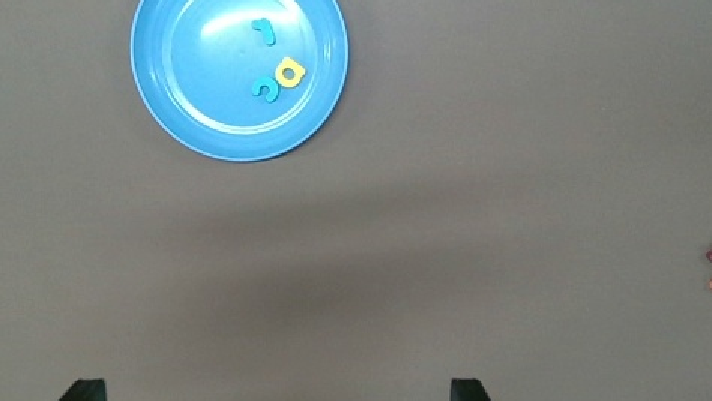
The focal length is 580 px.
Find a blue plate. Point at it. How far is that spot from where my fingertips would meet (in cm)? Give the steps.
Where the fingertips would meet: pixel (280, 391), depth ~ 16.4 cm
Blue plate: pixel (241, 44), depth ~ 54.1 cm
Forward = object depth - fingertip depth = 54.1 - 16.4 = 37.7 cm
Right of the fingertips ~ -6.0 cm
Down from the fingertips ~ -18.1 cm
Distance = sqrt(forward**2 + right**2 + down**2) = sqrt(37.7**2 + (-6.0)**2 + (-18.1)**2) = 42.2 cm
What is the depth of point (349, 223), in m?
0.58
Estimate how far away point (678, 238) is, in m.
0.57
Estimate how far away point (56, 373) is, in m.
0.61
